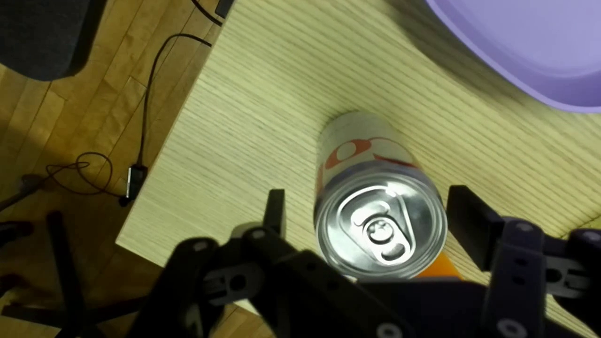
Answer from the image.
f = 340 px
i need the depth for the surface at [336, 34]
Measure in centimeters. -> Approx. 21.0 cm.
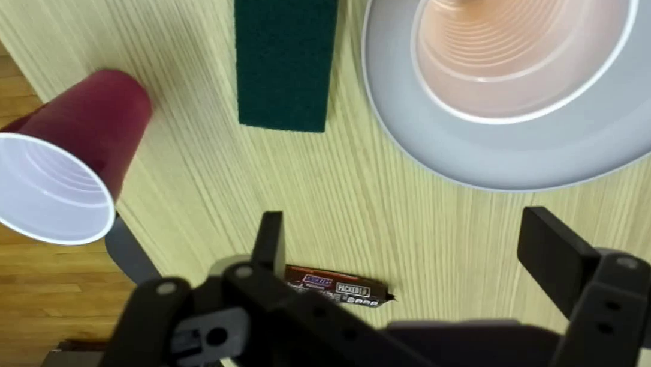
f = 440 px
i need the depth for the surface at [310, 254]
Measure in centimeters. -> Approx. 46.9 cm.
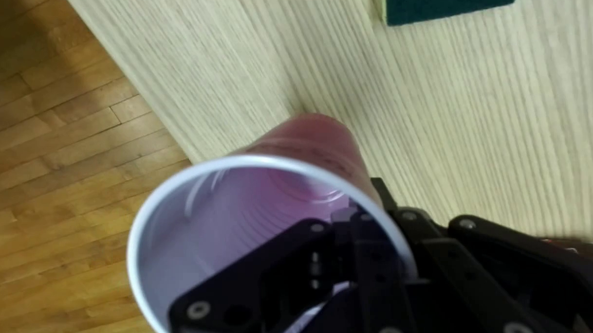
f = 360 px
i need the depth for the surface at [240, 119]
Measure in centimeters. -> Approx. 25.6 cm.
